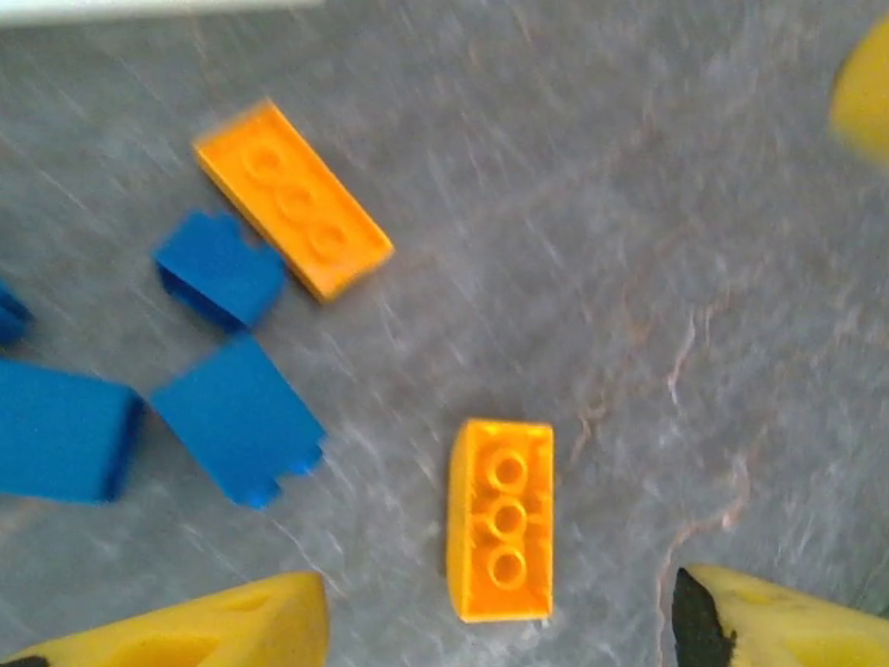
**Question:** For the blue brick at (233, 410) to reach the orange lego at (259, 162), which vertical direction in the image does it need to move? Return JSON.
**Answer:** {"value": "up"}

**Question:** In the photo, do the fingertips sit to the right or to the left of the blue brick at (233, 410)? Return JSON.
**Answer:** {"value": "right"}

**Question:** Gripper fixed: must the orange lego at (259, 162) move left to align with it? Return JSON.
**Answer:** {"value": false}

